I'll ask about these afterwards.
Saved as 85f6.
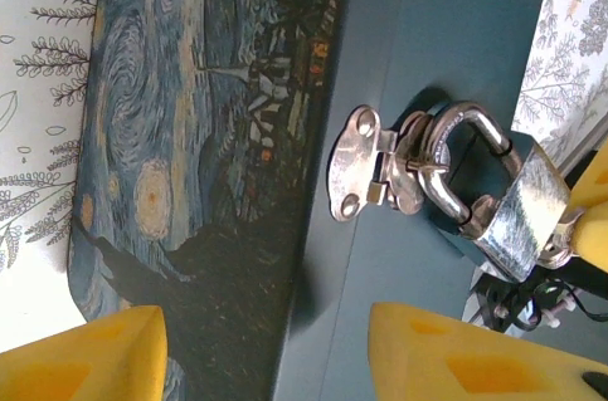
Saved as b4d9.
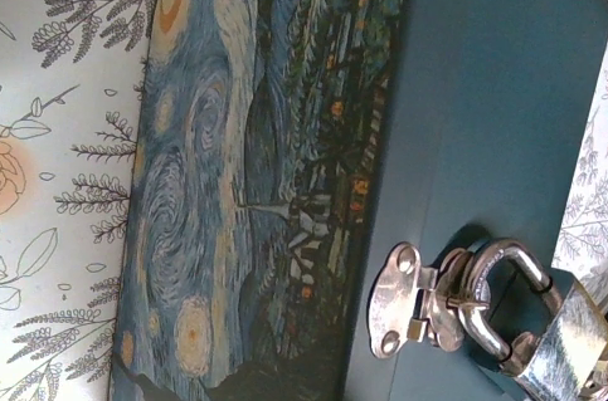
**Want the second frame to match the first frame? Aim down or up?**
down

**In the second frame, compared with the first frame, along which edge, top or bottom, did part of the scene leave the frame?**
bottom

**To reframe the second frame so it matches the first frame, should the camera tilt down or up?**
down

